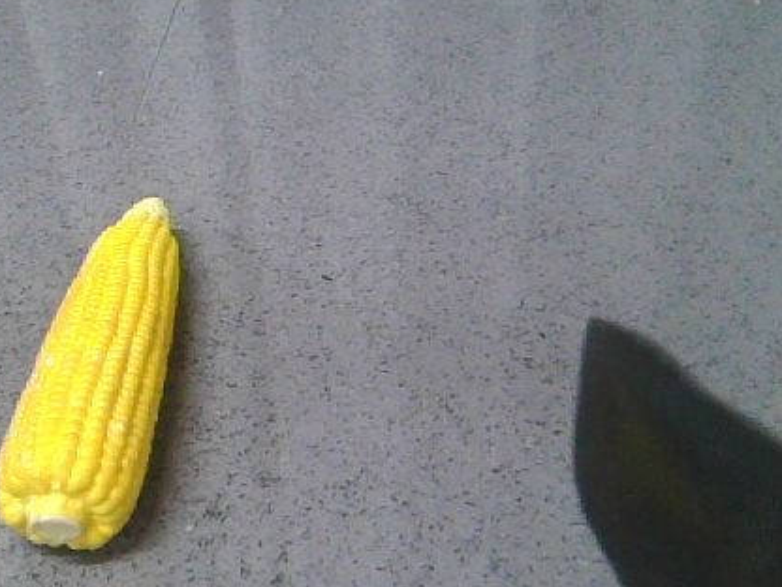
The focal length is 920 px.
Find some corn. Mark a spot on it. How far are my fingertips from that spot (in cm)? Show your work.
Where the fingertips would meet: pixel (293, 428), depth ≈ 11.7 cm
Corn: pixel (78, 441), depth ≈ 31.2 cm
Ahead = object depth − fingertip depth = 31.2 − 11.7 = 19.5 cm
Right of the fingertips ≈ -6.7 cm
Down from the fingertips ≈ 5.8 cm
Distance = √(ahead² + right² + down²) = √(19.5² + (-6.7)² + 5.8²) = 21.4 cm
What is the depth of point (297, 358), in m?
0.40
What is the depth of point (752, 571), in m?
0.08
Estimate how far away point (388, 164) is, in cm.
52.0
